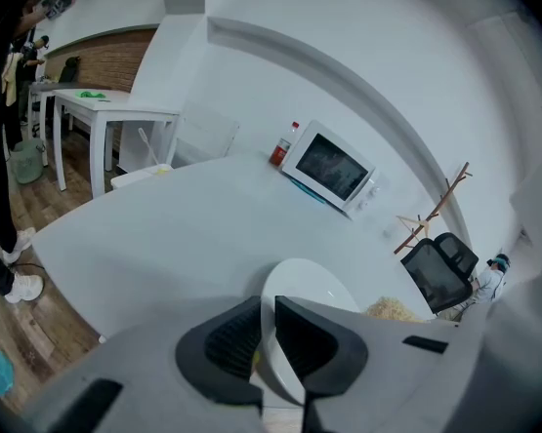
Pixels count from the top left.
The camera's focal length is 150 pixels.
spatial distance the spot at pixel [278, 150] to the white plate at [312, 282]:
0.652m
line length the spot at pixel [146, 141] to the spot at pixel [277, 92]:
0.839m
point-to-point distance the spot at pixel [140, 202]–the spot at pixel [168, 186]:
0.052m
